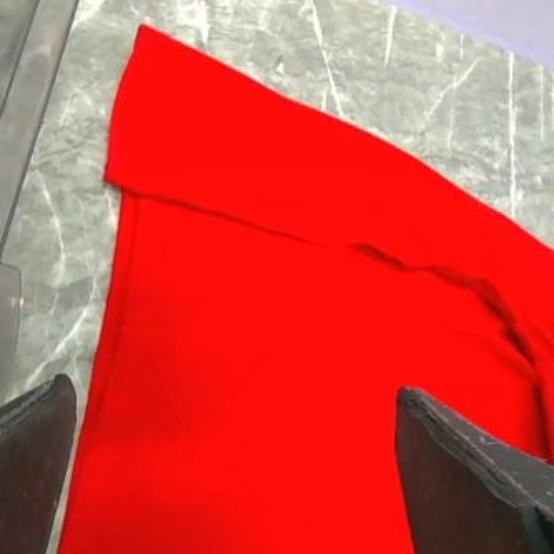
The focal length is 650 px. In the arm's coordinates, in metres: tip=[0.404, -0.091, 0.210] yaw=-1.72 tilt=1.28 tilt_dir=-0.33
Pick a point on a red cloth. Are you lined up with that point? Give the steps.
Red cloth: pixel (303, 275)
Spot straight below the gripper: (36, 478)
Gap right in the image ~ 0.148 m
Gap up in the image ~ 0.138 m
Image right, in the arm's axes = (cos(yaw), sin(yaw)) = (cos(-1.72), sin(-1.72)) = (-0.149, -0.989)
Image up, in the arm's axes = (-sin(yaw), cos(yaw)) = (0.989, -0.149)
Move = gap right * image right + gap up * image up = 0.148 * (-0.149, -0.989) + 0.138 * (0.989, -0.149) = (0.114, -0.167) m
New position = tip + move = (0.404, -0.091) + (0.114, -0.167) = (0.518, -0.258) m
Length of the move = sqrt(0.114**2 + (-0.167)**2) = 0.202 m
Lined up (within 0.02 m)? 0.202 >= 0.02, so no
